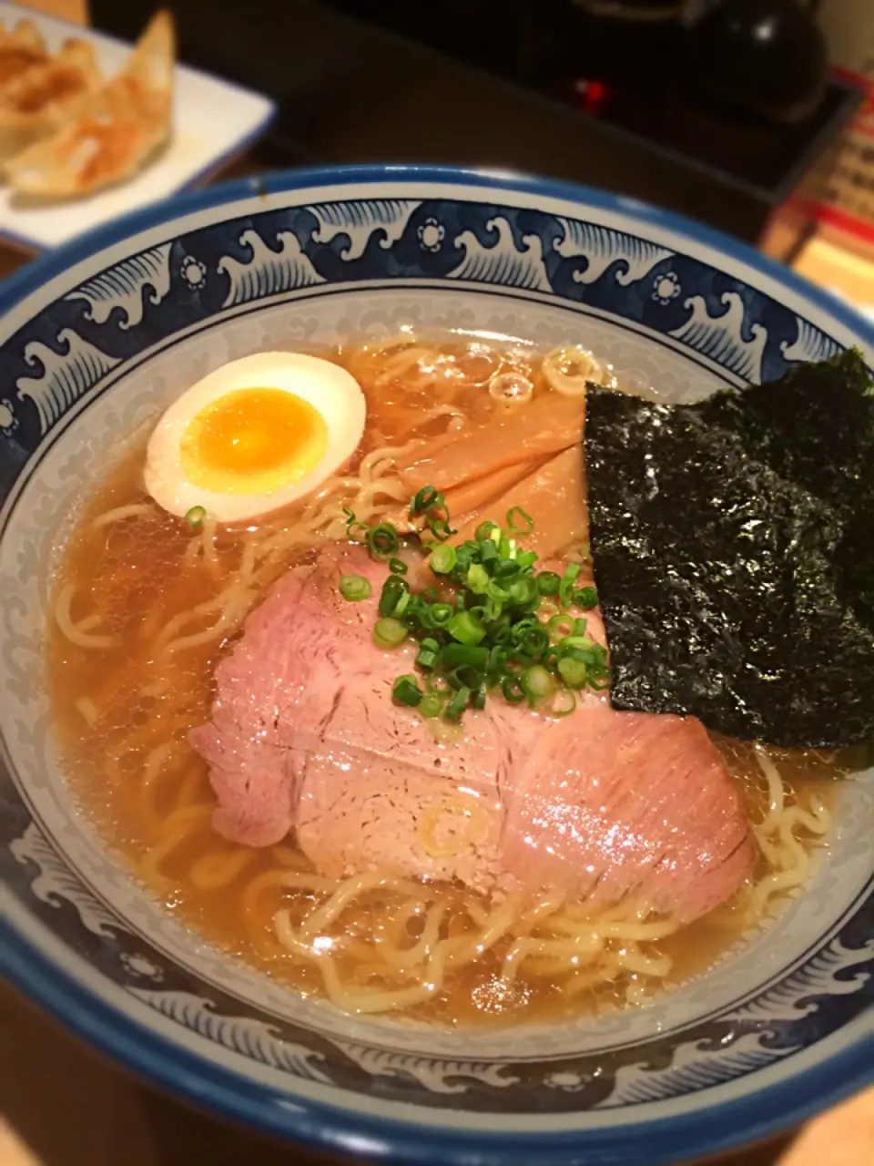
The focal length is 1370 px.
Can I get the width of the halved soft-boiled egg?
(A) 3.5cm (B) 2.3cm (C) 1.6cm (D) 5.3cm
(A)
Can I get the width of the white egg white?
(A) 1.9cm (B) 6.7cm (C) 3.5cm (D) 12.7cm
(C)
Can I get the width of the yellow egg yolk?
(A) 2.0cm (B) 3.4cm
(B)
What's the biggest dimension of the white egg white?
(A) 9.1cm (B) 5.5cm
(B)
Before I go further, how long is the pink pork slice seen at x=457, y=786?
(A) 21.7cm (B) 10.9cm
(B)
